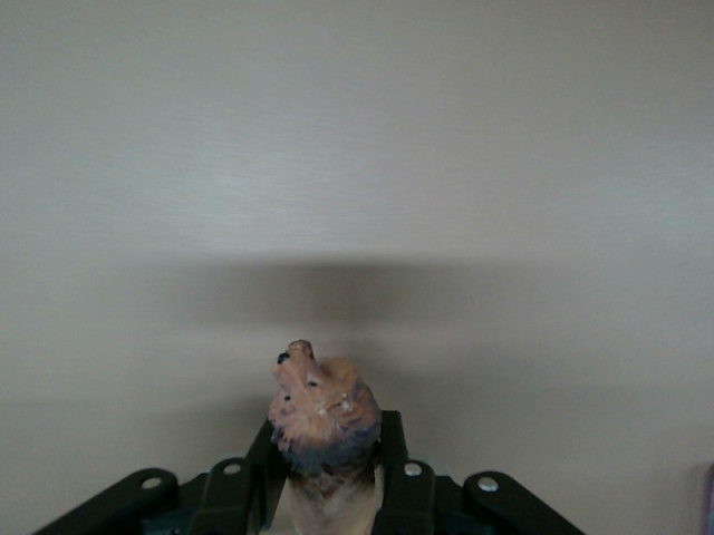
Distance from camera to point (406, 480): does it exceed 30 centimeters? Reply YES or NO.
NO
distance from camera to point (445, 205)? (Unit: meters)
About 0.200 meters
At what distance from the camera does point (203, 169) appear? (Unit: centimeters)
About 18.6 centimeters
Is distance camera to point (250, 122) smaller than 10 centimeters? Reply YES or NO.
NO
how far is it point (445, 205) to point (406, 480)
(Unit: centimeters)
About 12.5 centimeters
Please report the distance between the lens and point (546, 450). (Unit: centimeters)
About 21.5 centimeters
